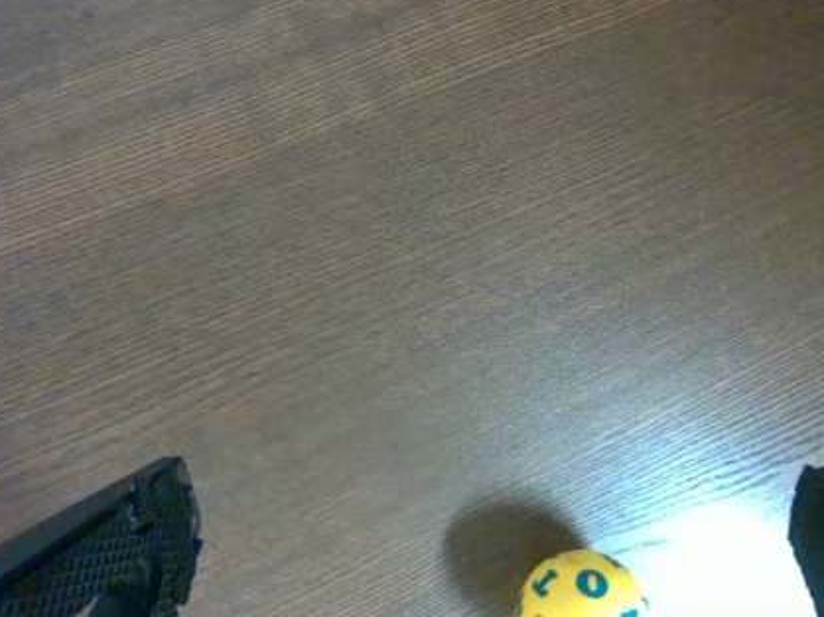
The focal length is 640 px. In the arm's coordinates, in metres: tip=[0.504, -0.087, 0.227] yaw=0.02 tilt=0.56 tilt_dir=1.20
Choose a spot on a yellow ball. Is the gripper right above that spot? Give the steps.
Yellow ball: at (580, 586)
Spot straight below the gripper: (397, 366)
Offset right in the picture ≈ 0.079 m
Offset up in the picture ≈ -0.094 m
Picture right, in the arm's axes = (cos(yaw), sin(yaw)) = (cos(0.02), sin(0.02)) = (1.000, 0.020)
Picture up, in the arm's axes = (-sin(yaw), cos(yaw)) = (-0.020, 1.000)
Move = offset right × picture right + offset up × picture up = 0.079 × (1.000, 0.020) + (-0.094) × (-0.020, 1.000) = (0.081, -0.092) m
Target = tip + move = (0.504, -0.087) + (0.081, -0.092) = (0.585, -0.179) m
Distance to move = √(0.081² + (-0.092)²) = 0.123 m
Lined up (within 0.02 m)? 0.123 ≥ 0.02, so no
